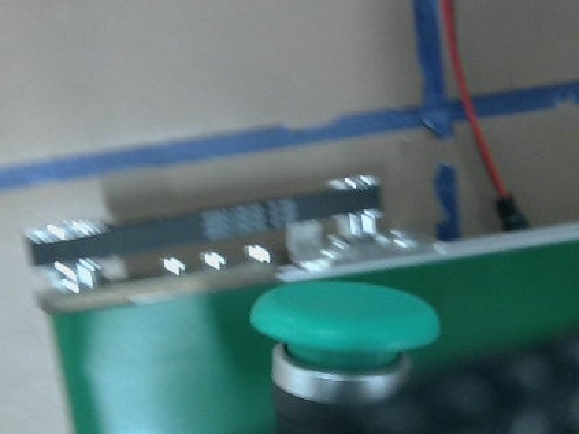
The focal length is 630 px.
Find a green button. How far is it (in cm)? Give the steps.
Location: (353, 326)
Endpoints: (253, 325), (438, 325)
Apparent size = 438 − 253 = 185 px
Real size ≈ 4.3 cm
Depth = focal length × real size / apparent size = 630 × 4.3 / 185 = 14.6 cm
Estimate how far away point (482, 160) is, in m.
0.27
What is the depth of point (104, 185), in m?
0.27
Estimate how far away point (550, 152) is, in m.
0.27
